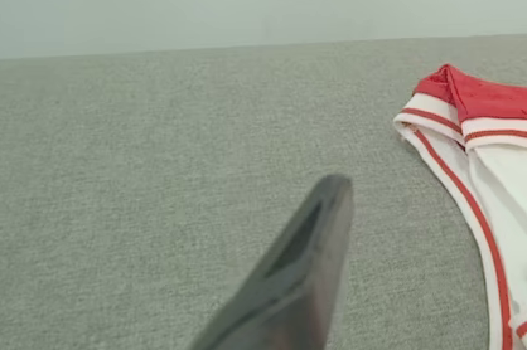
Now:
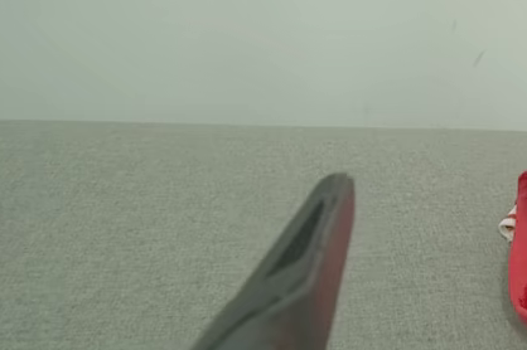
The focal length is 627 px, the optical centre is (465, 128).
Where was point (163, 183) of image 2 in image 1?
[3, 120]
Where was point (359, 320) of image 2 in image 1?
[226, 246]
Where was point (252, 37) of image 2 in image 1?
out of view
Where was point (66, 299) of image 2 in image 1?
out of view
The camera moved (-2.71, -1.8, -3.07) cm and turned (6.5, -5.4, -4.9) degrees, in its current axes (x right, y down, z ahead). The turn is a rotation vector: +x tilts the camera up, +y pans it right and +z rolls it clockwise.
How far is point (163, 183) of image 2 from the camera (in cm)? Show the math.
Same point in image 1: (3, 120)
Lens distortion: too large to triangulate
Estimated depth ≈ 35.5 cm
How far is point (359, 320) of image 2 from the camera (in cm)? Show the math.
Same point in image 1: (226, 246)
Lens distortion: small
Without the rotation = (226, 246) rotated by (-6.5, 5.4, 4.9) degrees = (274, 298)
Disparity in x = 274 − 359 = -85 px
Pixels from centre = 274 − 465 = -191 px
Depth = (focal length × move right − pixels from centre × move ahead) / disparity = (627 × (-2.71) − (-191) × (-3.07)) / (-85) = (-1699.17 − 586.37) / (-85) = -2285.54 / (-85) = 26.9 cm
